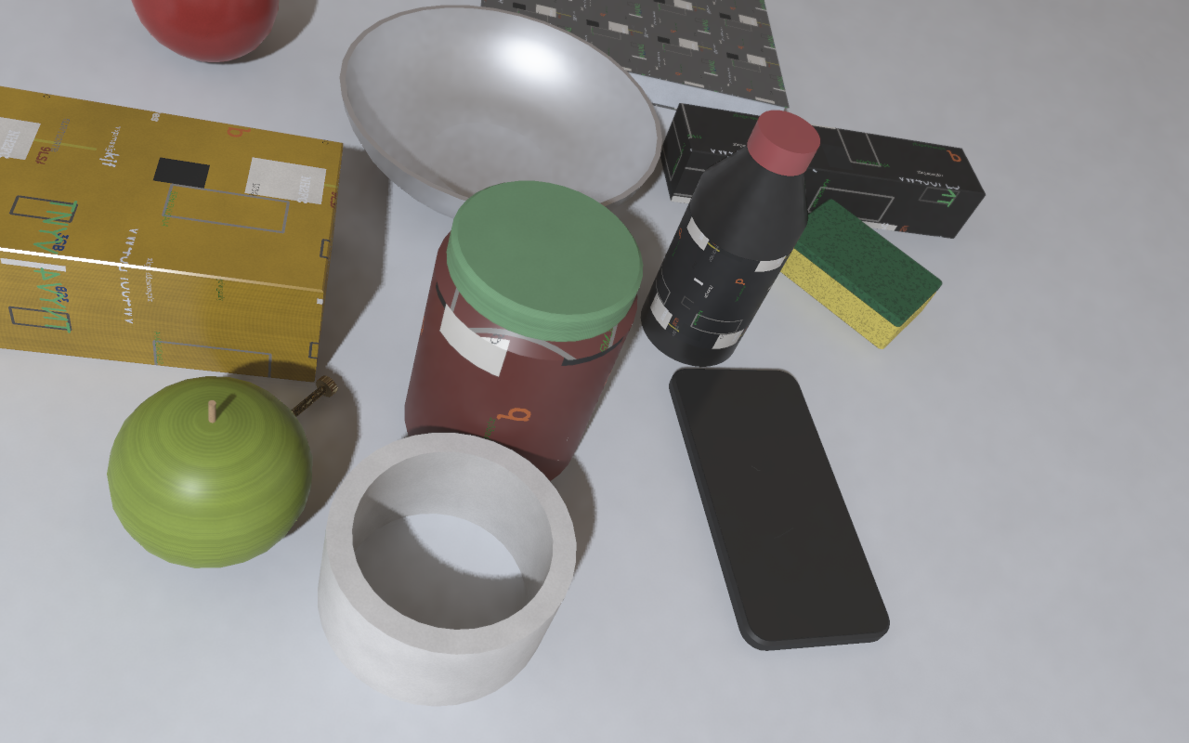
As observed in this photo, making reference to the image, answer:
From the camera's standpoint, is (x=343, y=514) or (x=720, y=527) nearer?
(x=343, y=514)

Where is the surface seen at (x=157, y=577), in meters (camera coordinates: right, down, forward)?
(-0.169, 0.079, 0.395)

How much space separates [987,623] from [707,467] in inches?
6.00

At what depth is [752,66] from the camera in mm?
708

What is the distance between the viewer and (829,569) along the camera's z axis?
0.473 m

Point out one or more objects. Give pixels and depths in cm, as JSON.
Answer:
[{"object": "bolt", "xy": [321, 389], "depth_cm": 46.2}]

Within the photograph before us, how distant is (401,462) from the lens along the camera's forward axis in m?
0.402

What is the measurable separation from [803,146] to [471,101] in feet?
0.803

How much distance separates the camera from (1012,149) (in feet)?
2.541

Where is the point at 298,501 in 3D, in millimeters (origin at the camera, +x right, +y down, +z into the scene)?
(-112, 49, 386)

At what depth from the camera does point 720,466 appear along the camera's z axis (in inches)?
19.44

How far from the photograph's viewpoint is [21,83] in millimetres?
541

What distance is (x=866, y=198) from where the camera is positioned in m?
0.641

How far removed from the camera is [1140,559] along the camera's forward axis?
0.542 meters

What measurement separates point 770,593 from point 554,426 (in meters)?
0.126

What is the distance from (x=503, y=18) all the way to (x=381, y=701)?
41.0 cm

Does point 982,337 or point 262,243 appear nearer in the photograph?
point 262,243

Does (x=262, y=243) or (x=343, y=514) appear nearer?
(x=343, y=514)
